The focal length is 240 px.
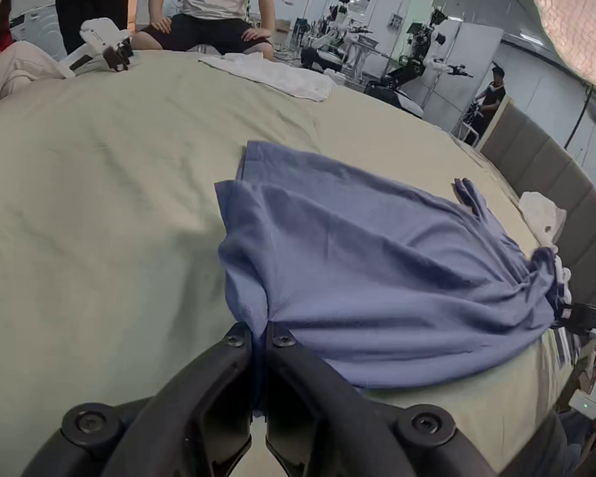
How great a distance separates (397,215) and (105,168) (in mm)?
369

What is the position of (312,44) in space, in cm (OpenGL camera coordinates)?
(37.0, 316.0, -306.3)

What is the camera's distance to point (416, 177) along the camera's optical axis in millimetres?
439

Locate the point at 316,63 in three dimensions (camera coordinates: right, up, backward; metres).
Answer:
(0.397, 2.737, -3.106)

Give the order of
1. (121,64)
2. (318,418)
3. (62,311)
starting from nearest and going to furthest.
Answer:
1. (318,418)
2. (62,311)
3. (121,64)

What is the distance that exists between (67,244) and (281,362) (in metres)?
0.21

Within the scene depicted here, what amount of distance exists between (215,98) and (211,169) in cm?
24.7

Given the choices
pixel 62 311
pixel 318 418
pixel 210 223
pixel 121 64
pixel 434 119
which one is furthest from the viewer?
pixel 434 119

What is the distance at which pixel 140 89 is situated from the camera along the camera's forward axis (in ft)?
1.18

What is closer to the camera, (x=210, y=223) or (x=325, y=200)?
(x=210, y=223)

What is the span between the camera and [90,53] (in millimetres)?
348

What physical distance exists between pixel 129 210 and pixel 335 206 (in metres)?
0.22

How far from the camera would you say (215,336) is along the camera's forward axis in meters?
0.15

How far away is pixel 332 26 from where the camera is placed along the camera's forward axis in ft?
8.99

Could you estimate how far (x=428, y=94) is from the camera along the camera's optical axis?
281.5 centimetres

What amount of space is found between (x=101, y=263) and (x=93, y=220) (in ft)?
0.17

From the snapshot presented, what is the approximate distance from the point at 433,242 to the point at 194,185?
12.02 inches

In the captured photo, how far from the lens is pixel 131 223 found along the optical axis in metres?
0.18

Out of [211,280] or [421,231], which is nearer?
[211,280]

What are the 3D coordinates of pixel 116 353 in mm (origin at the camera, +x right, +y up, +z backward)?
(-118, -82, -117)

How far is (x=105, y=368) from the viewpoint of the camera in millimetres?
108

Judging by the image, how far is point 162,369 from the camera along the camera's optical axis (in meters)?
0.12

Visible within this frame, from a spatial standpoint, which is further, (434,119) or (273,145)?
(434,119)
